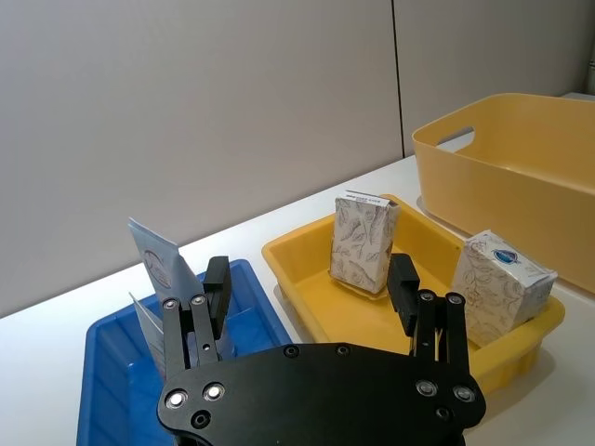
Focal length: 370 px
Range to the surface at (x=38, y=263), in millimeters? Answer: About 488 millimeters.
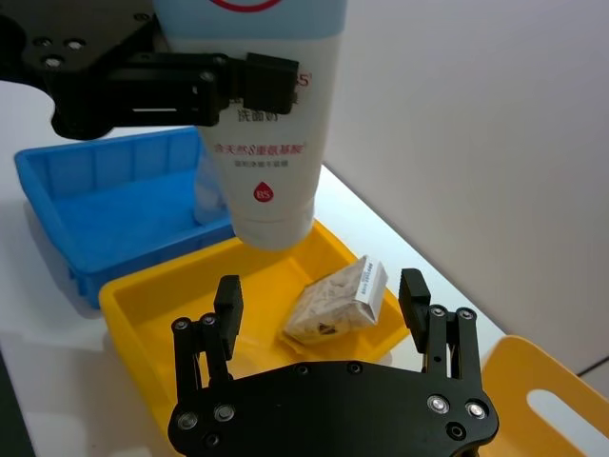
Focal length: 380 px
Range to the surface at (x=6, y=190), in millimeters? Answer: About 411 millimeters.
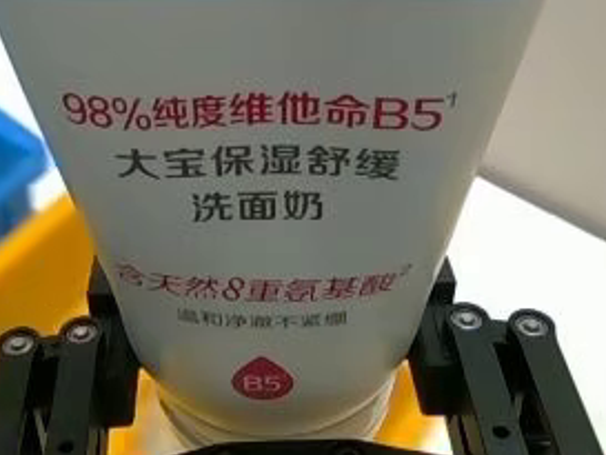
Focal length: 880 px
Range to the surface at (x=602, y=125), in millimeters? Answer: About 460 millimeters.
